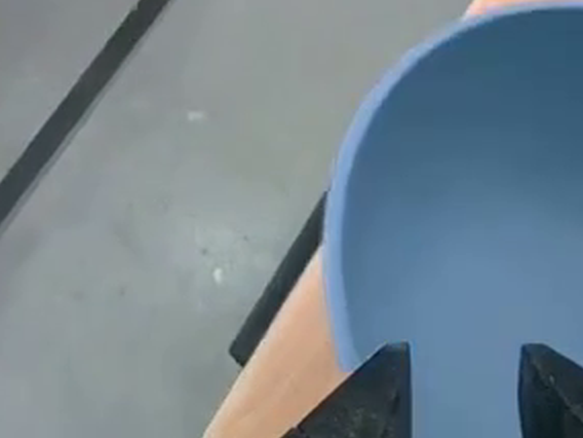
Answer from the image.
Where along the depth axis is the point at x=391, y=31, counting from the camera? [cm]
Maybe 150.8 cm.

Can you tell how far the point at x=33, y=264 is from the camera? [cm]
Close to 158.9 cm.

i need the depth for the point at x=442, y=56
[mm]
I'd say 157 mm.

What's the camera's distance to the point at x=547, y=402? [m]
It's roughly 0.083 m from the lens.

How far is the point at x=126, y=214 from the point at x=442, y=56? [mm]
I get 1455 mm.

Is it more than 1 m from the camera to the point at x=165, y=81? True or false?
True.

